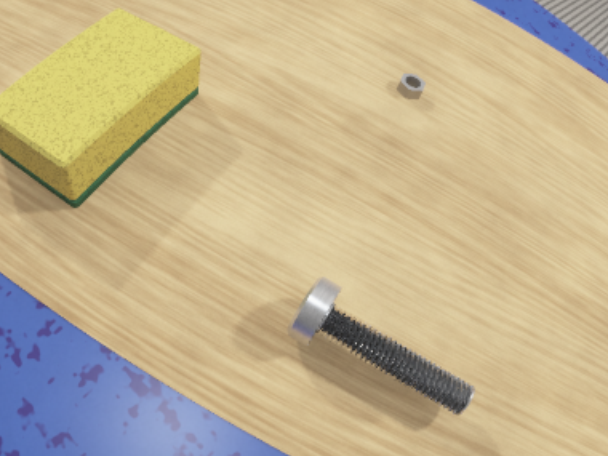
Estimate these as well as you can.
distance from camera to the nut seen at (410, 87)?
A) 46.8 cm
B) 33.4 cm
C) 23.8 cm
B)
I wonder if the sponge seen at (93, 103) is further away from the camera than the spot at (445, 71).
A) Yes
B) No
B)
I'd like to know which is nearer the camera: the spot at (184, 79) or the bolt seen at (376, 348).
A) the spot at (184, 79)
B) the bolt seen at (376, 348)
B)
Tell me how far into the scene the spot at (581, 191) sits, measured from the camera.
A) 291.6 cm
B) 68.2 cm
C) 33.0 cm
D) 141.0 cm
C)
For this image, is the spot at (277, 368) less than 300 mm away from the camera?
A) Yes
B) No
A)
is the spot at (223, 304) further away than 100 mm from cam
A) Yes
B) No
A)
